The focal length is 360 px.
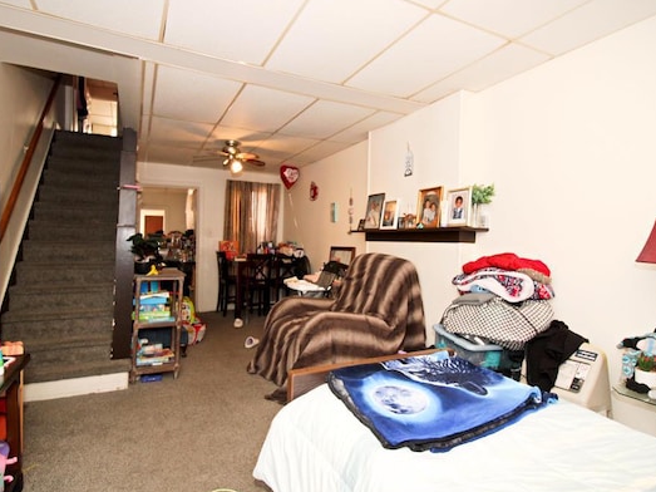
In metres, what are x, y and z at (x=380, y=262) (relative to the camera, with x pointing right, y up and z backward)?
(0.48, -0.15, -3.21)

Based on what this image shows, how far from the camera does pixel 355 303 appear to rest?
3.16m

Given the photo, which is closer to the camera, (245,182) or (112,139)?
(112,139)

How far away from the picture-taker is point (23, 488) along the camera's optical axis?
1719 millimetres

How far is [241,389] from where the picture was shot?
2.88 m

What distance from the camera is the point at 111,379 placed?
2.84 m

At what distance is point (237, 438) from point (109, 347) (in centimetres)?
149

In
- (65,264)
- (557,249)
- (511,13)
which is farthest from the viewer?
(65,264)

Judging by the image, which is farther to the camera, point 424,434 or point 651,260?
point 651,260

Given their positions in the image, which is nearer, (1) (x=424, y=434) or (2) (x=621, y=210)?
(1) (x=424, y=434)

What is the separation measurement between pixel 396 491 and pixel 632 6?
7.65ft

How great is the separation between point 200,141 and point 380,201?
2.28 meters

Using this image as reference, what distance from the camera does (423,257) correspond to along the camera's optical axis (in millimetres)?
3093

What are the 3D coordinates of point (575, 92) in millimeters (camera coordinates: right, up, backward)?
(1454, 902, -2084)

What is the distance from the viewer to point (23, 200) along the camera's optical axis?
3.47 m

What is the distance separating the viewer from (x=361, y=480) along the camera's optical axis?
3.36 ft

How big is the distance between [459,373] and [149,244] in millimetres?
2608

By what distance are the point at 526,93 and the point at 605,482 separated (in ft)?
7.38

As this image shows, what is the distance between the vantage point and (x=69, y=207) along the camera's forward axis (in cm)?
383

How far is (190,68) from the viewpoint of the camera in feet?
8.03

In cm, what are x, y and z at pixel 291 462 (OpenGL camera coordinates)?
(-13, -80, -133)

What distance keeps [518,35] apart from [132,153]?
3.06 m

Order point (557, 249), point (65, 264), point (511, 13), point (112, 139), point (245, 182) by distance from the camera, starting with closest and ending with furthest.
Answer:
point (511, 13) → point (557, 249) → point (65, 264) → point (112, 139) → point (245, 182)
